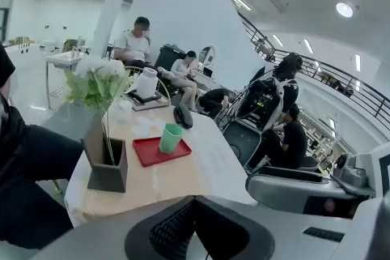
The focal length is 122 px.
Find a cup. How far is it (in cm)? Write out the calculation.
Position in the image: (171, 138)
Edges: (166, 153), (176, 123)
Size in the image = √((176 - 166)² + (153 - 123)²) = 32 px
Physical size ≈ 10.5 cm
Depth = focal length × physical size / size in the image = 122 × 10.5 / 32 = 40.0 cm
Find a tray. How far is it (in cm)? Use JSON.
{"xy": [152, 153], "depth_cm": 38.3}
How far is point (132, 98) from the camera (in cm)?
54.4
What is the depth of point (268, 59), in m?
3.861
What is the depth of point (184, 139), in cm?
52.5
